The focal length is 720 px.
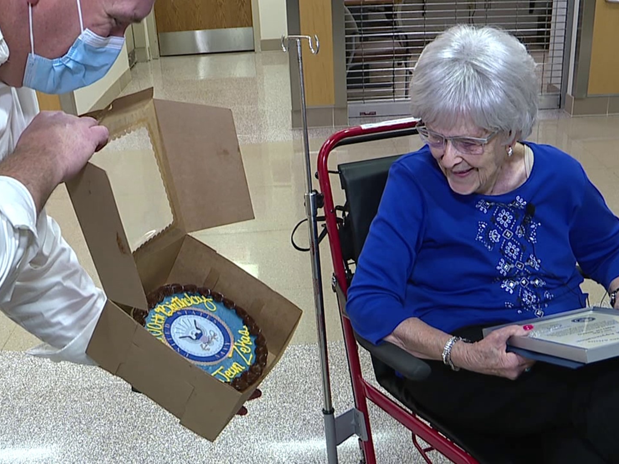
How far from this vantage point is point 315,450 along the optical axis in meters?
1.98

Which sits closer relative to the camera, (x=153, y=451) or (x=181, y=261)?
(x=181, y=261)

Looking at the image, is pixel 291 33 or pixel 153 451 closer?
pixel 153 451

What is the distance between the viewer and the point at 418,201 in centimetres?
149

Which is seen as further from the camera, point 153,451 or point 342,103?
point 342,103

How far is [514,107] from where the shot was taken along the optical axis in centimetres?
138

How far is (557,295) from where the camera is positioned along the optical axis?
1.51 meters

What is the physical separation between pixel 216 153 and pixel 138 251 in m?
0.21

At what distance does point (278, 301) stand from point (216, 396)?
0.82 feet

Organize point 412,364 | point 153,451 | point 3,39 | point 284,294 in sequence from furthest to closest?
1. point 284,294
2. point 153,451
3. point 412,364
4. point 3,39

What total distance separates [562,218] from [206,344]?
0.80 meters

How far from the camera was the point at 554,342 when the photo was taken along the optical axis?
3.87 feet

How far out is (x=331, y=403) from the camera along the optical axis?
1.88 meters

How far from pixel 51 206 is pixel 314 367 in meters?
1.95

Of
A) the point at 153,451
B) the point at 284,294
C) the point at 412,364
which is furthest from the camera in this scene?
the point at 284,294

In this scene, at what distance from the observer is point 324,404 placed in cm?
173

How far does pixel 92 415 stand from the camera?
2178 millimetres

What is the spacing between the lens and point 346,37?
4814 mm

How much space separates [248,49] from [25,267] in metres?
6.99

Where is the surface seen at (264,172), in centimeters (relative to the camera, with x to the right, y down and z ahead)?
(-25, -34, 406)

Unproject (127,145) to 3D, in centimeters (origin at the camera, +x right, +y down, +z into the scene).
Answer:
(-115, -55, 462)

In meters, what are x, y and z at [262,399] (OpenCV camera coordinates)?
(-0.14, 0.51, 2.21)

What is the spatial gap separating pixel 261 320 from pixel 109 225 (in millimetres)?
423
